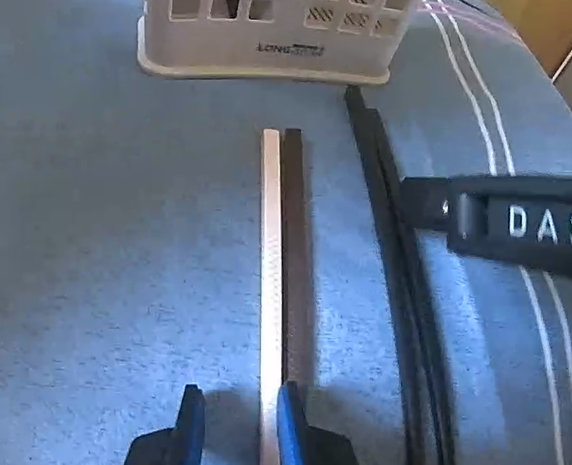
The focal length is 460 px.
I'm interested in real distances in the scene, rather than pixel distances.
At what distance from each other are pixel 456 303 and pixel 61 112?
176 millimetres

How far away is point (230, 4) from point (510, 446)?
0.21 meters

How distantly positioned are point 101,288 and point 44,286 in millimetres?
19

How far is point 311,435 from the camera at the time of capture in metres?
0.09

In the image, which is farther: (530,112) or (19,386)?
(530,112)

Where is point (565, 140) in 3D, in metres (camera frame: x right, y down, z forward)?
(0.178, -0.063, 0.247)

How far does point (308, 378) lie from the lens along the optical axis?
0.443 ft

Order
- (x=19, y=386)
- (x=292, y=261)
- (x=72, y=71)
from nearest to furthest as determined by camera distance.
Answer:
1. (x=19, y=386)
2. (x=292, y=261)
3. (x=72, y=71)

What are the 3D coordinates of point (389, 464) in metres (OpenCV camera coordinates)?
(0.033, 0.070, 0.125)

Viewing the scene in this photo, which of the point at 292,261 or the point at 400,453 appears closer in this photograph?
the point at 400,453

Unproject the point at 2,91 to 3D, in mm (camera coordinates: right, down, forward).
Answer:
(-121, -66, 166)

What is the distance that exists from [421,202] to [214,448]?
0.351ft

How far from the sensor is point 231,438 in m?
0.12

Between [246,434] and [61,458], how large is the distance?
5.4 centimetres

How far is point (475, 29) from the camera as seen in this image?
0.29 m

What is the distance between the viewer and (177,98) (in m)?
0.19

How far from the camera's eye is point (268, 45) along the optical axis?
0.683ft

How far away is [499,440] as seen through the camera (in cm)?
13.5

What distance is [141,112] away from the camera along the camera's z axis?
0.602 ft

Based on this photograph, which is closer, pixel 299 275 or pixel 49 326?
pixel 49 326

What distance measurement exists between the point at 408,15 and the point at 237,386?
0.19 metres

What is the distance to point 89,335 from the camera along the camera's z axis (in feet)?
0.41

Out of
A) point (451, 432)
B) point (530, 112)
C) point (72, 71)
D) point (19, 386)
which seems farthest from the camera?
point (530, 112)
